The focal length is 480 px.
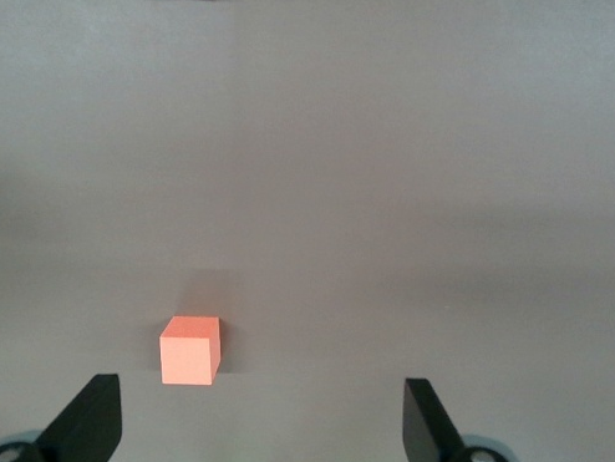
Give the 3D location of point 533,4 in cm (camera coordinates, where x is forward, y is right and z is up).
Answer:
(52.4, 25.0, 25.1)

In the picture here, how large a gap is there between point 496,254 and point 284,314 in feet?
0.908

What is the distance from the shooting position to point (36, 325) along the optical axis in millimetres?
635

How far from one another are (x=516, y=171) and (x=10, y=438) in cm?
77.3

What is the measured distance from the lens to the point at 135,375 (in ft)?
2.148

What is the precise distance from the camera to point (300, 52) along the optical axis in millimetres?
540

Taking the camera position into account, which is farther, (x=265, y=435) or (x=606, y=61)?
(x=265, y=435)

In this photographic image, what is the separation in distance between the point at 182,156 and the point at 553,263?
1.564 ft

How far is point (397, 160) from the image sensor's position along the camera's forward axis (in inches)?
22.53

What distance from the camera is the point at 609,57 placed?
1.768ft

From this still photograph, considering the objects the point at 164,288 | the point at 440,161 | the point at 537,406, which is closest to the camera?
the point at 440,161

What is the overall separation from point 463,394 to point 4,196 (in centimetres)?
64.7

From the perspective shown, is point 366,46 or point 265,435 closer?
point 366,46

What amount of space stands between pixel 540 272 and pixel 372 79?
0.320 meters

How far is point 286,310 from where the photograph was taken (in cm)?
62.7

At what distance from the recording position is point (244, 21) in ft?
1.741

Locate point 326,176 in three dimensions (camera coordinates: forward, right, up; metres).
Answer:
(0.578, 0.023, 0.066)

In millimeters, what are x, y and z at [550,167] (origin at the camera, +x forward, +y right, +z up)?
(574, 290, 76)

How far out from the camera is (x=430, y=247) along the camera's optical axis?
1.974ft

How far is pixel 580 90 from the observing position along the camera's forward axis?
549mm

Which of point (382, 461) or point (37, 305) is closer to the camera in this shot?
point (37, 305)

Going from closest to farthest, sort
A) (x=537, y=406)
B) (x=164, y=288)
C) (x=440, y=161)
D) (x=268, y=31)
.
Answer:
1. (x=268, y=31)
2. (x=440, y=161)
3. (x=164, y=288)
4. (x=537, y=406)

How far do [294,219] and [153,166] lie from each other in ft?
0.598
